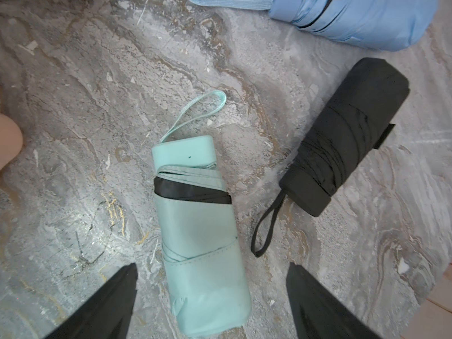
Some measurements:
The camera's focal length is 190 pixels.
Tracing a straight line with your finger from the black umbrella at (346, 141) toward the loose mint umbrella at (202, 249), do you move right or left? left
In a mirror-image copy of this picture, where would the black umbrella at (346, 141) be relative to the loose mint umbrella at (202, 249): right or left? left
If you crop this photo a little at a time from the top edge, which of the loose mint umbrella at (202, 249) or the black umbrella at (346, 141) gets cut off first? the black umbrella
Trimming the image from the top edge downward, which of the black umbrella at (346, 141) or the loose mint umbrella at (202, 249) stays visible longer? the loose mint umbrella
